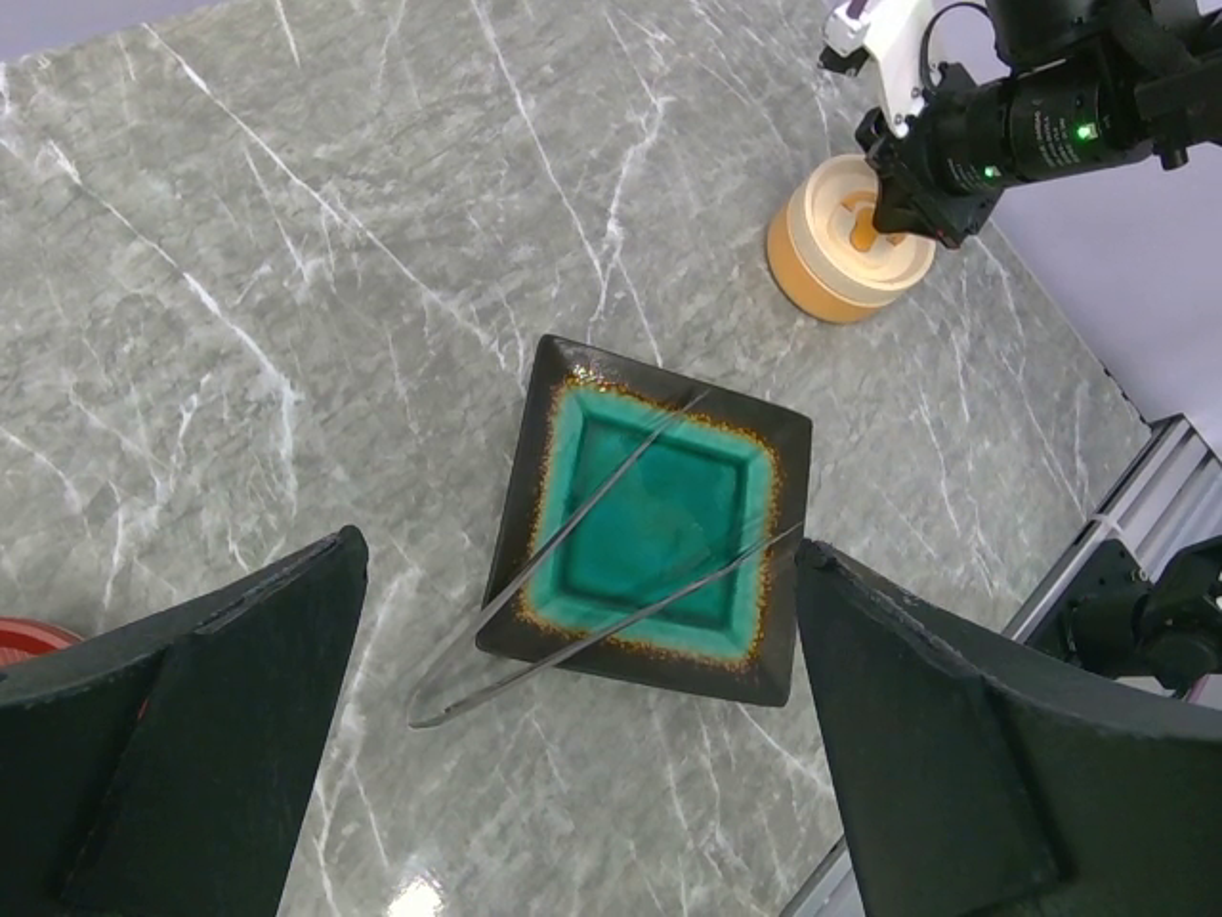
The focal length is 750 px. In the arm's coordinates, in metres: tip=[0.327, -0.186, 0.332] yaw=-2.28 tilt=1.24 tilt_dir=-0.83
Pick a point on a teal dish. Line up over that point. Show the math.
Teal dish: pixel (715, 488)
Spot straight below the gripper: (413, 664)
Error right in the picture ≈ 0.190 m
Error up in the picture ≈ 0.125 m
Picture right, in the arm's axes = (cos(yaw), sin(yaw)) = (cos(-2.28), sin(-2.28)) = (-0.651, -0.759)
Picture up, in the arm's axes = (-sin(yaw), cos(yaw)) = (0.759, -0.651)
Move = error right × picture right + error up × picture up = 0.190 × (-0.651, -0.759) + 0.125 × (0.759, -0.651) = (-0.029, -0.226) m
New position = tip + move = (0.327, -0.186) + (-0.029, -0.226) = (0.298, -0.412) m
Distance to move = √((-0.029)² + (-0.226)²) = 0.228 m
Lined up before the move (within 0.02 m)? 0.228 ≥ 0.02, so no
